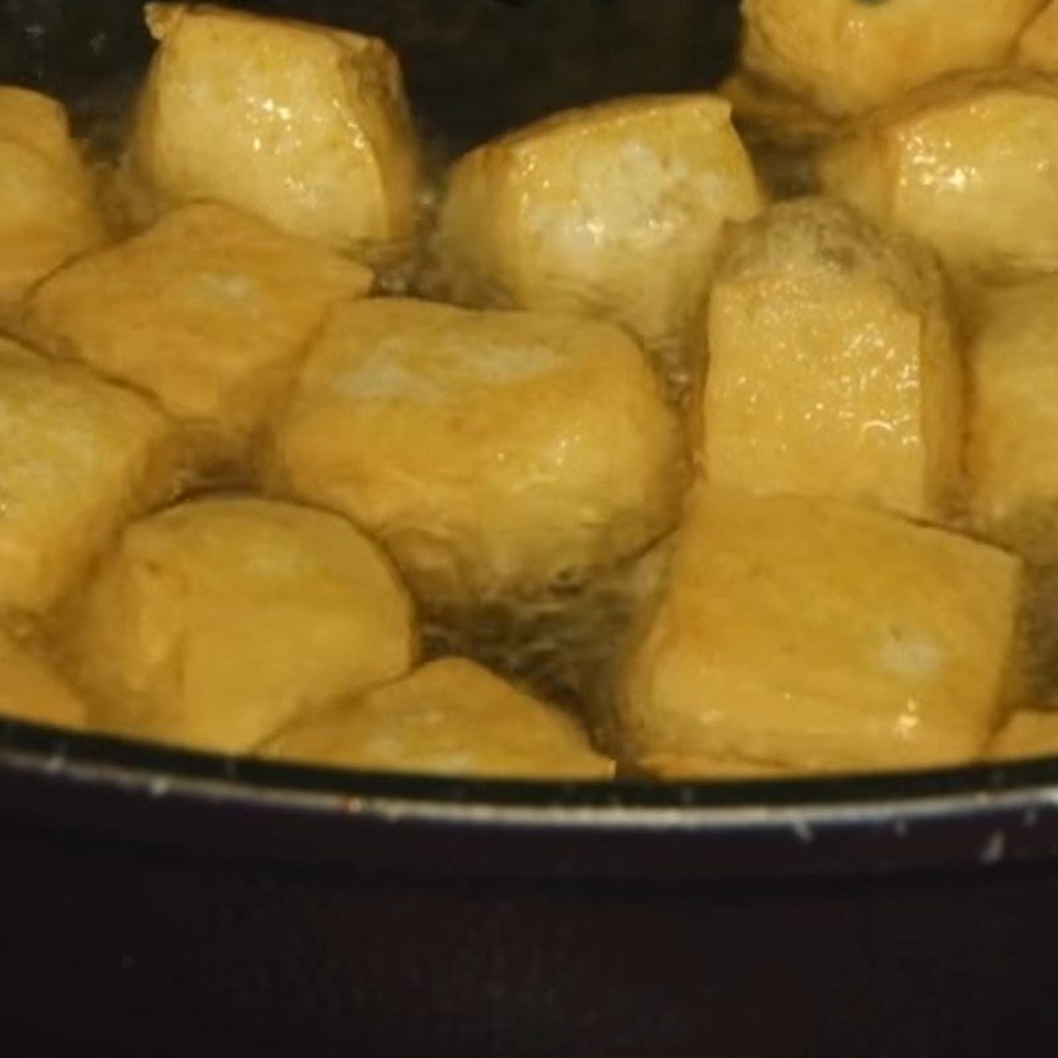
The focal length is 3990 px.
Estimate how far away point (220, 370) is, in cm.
42.8
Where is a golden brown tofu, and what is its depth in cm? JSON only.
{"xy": [483, 442], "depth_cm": 41.6}
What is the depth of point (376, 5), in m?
0.491
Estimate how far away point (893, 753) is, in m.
0.388
